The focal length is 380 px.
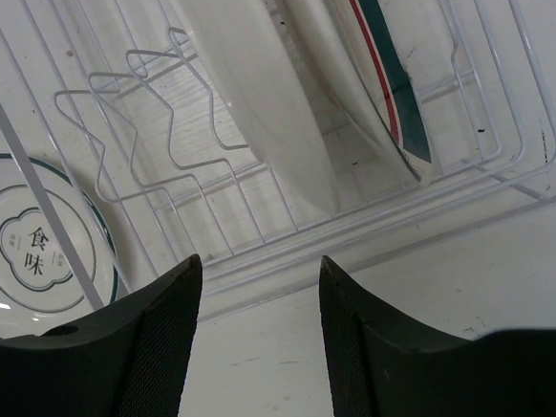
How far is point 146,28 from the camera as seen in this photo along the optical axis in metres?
0.32

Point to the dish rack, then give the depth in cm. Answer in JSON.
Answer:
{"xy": [285, 227], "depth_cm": 32.9}

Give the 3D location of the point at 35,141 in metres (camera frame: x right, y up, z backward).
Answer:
(-0.231, 0.064, -0.354)

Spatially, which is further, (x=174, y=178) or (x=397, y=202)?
(x=174, y=178)

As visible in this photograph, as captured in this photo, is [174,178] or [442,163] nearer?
[442,163]

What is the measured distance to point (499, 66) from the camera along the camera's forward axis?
279 millimetres

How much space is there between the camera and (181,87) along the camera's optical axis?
32.2 cm

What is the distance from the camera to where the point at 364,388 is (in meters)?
0.07

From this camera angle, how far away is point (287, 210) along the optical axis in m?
0.33

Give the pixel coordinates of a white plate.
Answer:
[256,112]

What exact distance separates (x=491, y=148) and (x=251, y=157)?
19.1 centimetres

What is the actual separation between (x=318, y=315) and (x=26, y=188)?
0.31m

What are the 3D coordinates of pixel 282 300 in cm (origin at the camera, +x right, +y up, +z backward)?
(0.4, -8.5, -34.2)

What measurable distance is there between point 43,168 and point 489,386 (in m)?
0.41

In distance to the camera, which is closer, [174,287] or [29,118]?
[174,287]

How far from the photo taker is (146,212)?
0.35 meters

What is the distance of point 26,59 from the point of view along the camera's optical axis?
341mm

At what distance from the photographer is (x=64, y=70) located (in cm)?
33.7

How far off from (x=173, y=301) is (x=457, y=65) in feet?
0.92
